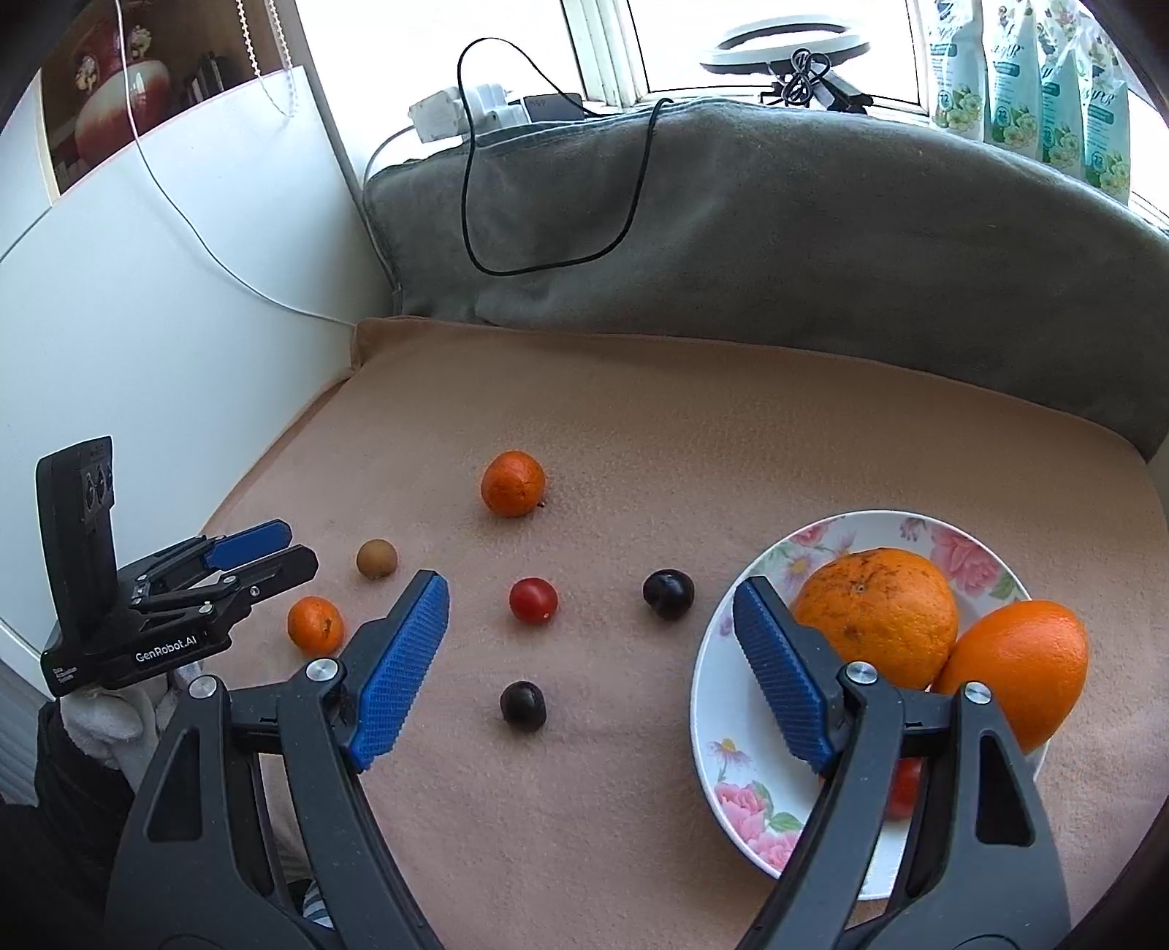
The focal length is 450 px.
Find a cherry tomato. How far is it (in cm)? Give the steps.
Position in the image: (533, 601)
Endpoints: (508, 600), (557, 600)
Size in the image = 557 - 508 = 49 px
Actual size ≈ 2.5 cm
Depth = focal length · actual size / size in the image = 450 · 2.5 / 49 = 23.0 cm
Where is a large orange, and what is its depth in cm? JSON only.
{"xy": [882, 605], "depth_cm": 12.6}
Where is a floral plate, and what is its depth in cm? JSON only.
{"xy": [760, 793], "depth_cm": 12.5}
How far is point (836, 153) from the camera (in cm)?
18.9
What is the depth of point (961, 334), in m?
0.23
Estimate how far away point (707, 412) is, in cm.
30.3
